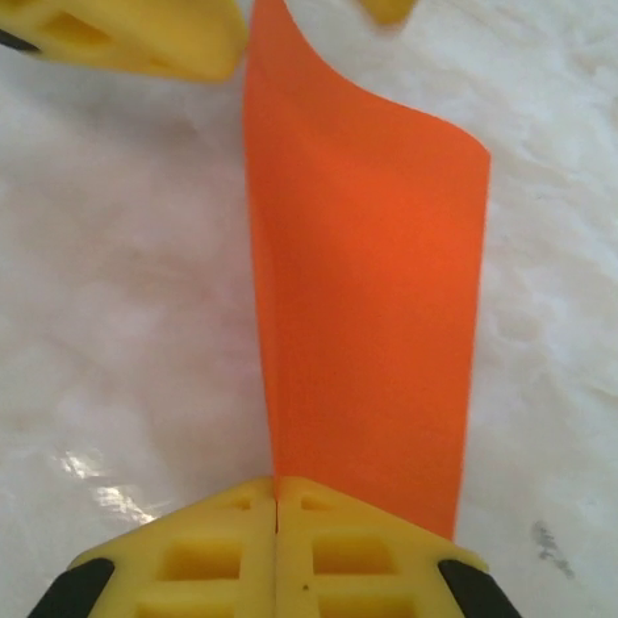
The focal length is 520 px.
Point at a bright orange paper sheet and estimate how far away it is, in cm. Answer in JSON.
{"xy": [368, 190], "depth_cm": 15.6}
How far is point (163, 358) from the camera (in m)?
0.125
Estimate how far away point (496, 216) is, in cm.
16.4
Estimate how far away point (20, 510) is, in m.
0.106
